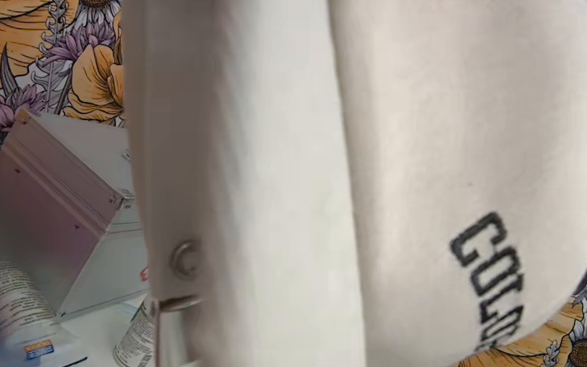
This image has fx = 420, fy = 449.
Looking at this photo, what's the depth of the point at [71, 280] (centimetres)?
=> 47
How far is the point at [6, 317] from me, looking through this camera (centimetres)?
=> 43
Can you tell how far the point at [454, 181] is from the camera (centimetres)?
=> 7
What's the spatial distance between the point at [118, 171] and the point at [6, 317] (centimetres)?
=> 17
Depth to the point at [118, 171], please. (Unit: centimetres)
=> 51
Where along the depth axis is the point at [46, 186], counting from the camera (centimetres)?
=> 49
